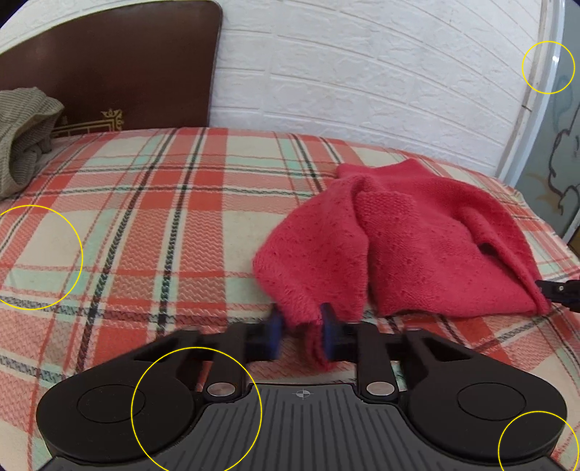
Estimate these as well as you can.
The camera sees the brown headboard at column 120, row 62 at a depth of 0.316 m.
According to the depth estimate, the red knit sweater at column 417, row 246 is 0.176 m from the camera.
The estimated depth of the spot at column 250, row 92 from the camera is 0.437 m.
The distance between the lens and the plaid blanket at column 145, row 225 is 0.211 m.
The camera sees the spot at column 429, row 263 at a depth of 0.176 m.
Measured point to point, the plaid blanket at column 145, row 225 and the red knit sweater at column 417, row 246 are 0.221 m apart.
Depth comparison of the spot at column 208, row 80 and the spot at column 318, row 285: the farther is the spot at column 208, row 80.
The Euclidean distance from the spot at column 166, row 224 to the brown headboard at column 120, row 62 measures 0.382 m.
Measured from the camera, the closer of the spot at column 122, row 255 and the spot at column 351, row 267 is the spot at column 351, row 267.
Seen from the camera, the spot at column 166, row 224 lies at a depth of 0.217 m.
